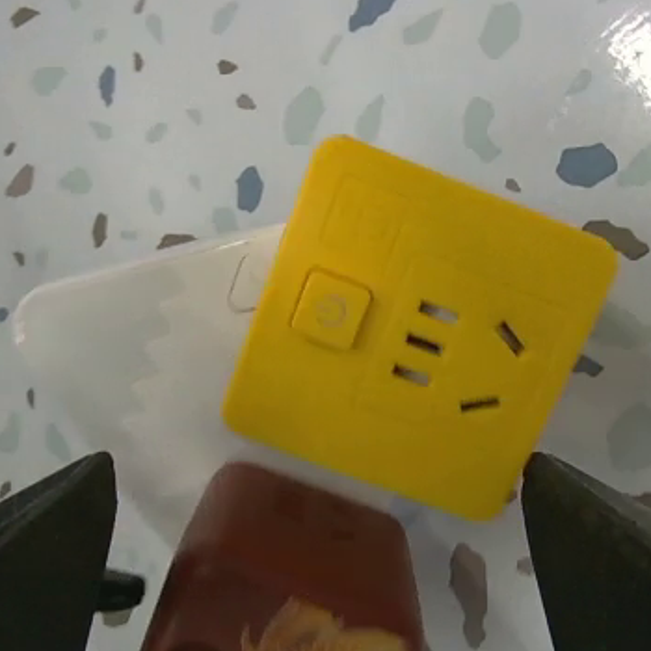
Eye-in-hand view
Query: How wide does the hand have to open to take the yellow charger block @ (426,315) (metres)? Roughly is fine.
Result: Approx. 0.06 m.
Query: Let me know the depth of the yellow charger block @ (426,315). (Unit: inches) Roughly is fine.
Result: Approx. 5 in.
